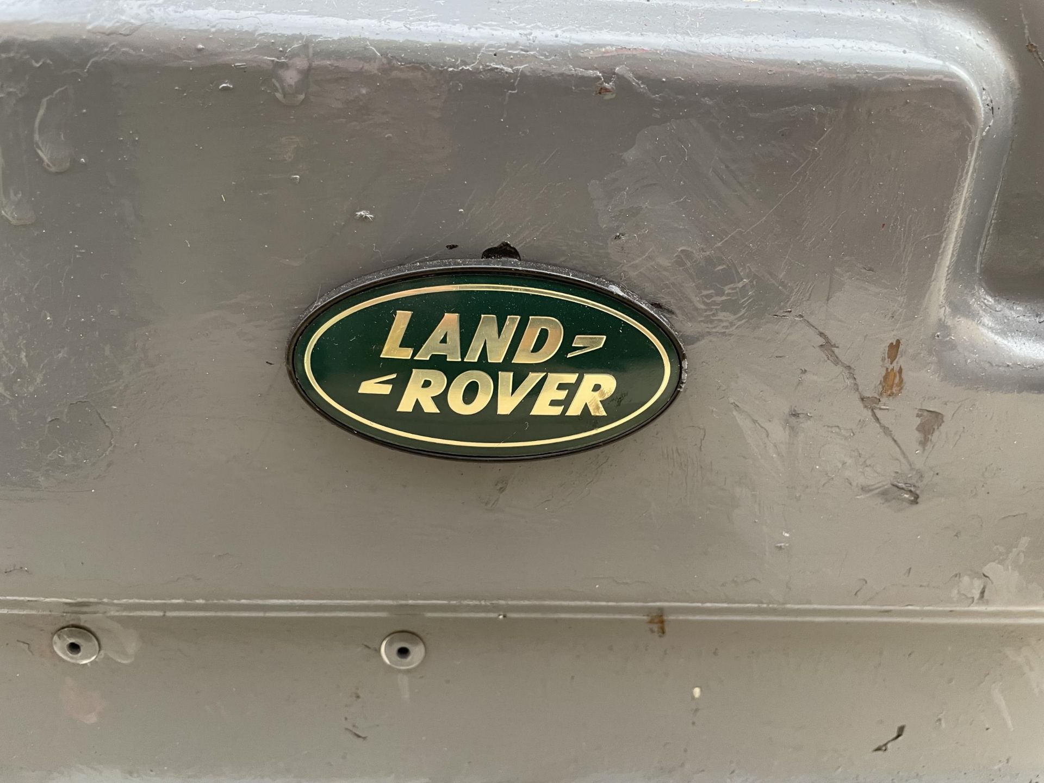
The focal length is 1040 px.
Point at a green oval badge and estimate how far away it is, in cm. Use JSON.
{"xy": [484, 359], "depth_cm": 22.5}
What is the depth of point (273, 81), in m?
0.208
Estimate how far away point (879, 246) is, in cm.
23.0
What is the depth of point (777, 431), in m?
0.242
